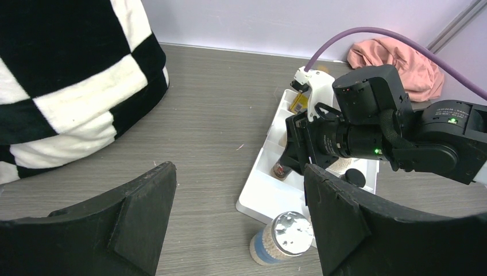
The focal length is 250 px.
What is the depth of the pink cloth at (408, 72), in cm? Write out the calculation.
Actual span ≈ 31.7 cm
Opposite edges: (356, 43), (441, 90)
Span in pixels = sqrt((441 - 356)^2 + (90 - 43)^2) = 97 px
Distance = focal length * actual span / span in pixels = 250 * 31.7 / 97 = 81.7 cm
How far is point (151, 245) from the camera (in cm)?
11.1
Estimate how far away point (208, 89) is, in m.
0.638
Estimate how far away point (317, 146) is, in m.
0.382
